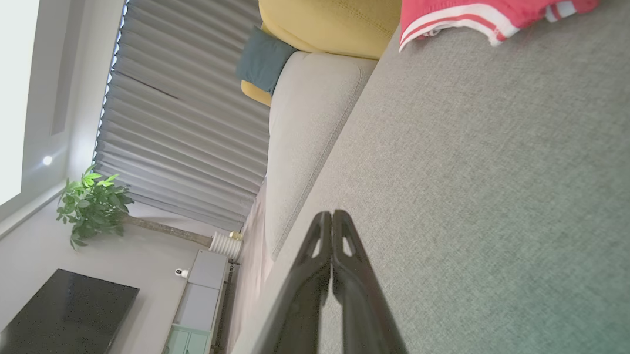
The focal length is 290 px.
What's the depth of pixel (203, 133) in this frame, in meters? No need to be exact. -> The distance from the camera to pixel (203, 133) is 3.8 m.
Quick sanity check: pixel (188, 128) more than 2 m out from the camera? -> Yep
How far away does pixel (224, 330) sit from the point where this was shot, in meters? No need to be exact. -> The distance between the lens and pixel (224, 330) is 2.7 m.
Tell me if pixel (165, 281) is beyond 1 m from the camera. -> Yep
